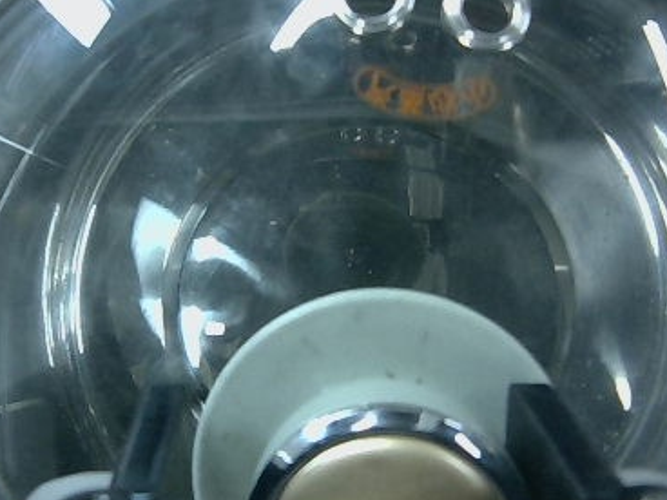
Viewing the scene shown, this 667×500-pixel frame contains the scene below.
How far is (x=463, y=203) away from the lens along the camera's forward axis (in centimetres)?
18.8

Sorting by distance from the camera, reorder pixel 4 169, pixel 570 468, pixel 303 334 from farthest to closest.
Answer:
pixel 4 169 → pixel 303 334 → pixel 570 468

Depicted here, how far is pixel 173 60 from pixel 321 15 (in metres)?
0.034

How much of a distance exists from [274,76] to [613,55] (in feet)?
0.239

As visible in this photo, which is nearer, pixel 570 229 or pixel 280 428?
pixel 280 428

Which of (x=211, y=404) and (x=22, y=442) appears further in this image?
(x=22, y=442)

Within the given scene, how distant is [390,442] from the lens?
0.414 feet

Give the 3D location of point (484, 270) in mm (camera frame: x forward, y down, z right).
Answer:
(188, 5, 33)

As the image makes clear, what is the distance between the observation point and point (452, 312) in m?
0.146

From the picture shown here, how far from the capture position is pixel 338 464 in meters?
0.126

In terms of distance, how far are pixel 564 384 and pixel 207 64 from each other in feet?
0.347

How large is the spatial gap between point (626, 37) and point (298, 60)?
7.0 centimetres

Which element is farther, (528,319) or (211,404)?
(528,319)

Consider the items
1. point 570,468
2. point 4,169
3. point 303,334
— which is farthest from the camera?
point 4,169

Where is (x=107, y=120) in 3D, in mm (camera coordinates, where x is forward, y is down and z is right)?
(181, -29, -50)

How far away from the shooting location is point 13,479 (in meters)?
0.181

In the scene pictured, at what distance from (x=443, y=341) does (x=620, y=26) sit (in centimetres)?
8.4

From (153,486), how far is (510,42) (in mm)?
120

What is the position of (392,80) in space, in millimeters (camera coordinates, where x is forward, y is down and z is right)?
(185, -37, 13)

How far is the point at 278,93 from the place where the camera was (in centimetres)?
18.5

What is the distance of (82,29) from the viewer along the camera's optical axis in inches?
6.88

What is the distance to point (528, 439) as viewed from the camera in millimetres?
134

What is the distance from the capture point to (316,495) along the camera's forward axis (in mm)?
126
